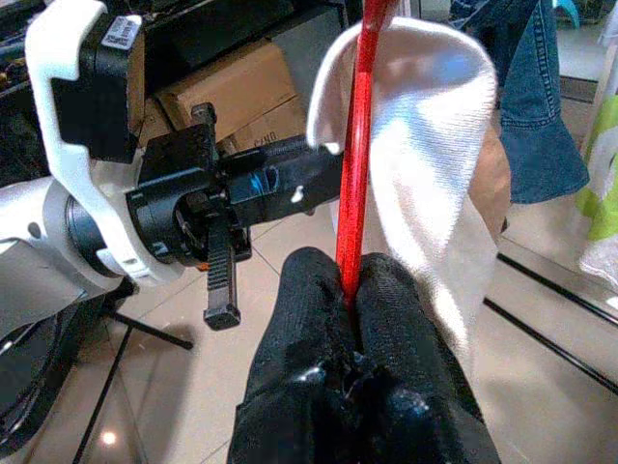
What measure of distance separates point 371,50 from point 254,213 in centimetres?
10.6

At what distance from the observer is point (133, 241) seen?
0.515ft

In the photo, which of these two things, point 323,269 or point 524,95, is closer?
point 323,269

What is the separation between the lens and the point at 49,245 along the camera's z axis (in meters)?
0.157

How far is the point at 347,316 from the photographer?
0.072 meters

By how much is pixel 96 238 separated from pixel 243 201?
6.2 cm

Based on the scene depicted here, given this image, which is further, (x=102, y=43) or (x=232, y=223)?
(x=232, y=223)

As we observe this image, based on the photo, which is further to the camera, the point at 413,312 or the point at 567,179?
the point at 567,179

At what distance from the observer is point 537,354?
82.6 cm

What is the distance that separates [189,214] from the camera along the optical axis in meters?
0.169

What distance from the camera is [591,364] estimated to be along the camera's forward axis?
0.798 meters

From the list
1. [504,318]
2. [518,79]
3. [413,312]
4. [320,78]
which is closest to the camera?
[413,312]

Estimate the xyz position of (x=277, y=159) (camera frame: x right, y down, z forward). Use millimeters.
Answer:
(-13, -30, 169)

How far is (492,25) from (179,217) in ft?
1.783

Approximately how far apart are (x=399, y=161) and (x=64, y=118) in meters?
0.101

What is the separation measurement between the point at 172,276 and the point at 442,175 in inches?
5.07

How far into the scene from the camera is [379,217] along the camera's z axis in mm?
104

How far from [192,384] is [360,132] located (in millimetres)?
1018

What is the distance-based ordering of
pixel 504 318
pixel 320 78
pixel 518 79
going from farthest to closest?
pixel 504 318, pixel 518 79, pixel 320 78

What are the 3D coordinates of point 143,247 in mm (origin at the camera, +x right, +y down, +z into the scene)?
(-68, 8, 162)

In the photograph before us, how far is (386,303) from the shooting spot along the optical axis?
0.239 ft

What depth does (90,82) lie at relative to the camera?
11.5cm

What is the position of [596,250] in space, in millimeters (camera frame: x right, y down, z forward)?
(506, 38, 686)
